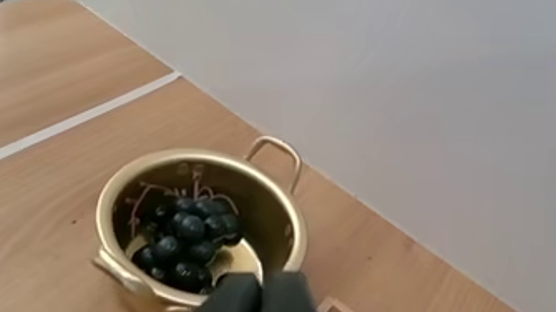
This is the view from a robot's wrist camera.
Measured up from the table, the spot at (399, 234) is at zero centimetres.
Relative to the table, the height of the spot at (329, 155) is three centimetres.
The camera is forty-five centimetres above the table.
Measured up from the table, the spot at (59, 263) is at zero centimetres.
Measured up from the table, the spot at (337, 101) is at nine centimetres.
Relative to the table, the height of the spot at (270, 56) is nine centimetres.
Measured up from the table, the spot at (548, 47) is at twenty-five centimetres.
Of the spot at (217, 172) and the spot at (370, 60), the spot at (217, 172) is lower.
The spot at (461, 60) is twenty centimetres above the table.
